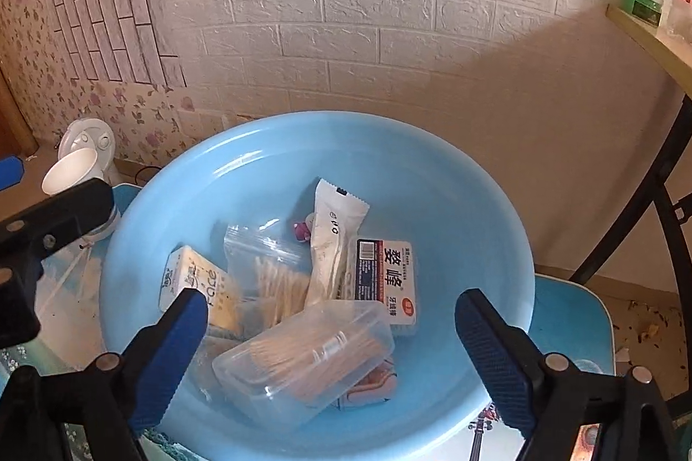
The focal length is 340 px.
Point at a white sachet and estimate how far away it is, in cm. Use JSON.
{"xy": [341, 212], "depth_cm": 28.7}
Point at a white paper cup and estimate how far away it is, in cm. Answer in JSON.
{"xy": [76, 167], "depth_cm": 28.6}
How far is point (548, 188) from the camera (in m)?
0.618
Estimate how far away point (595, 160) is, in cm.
52.6
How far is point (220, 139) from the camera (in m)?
0.255
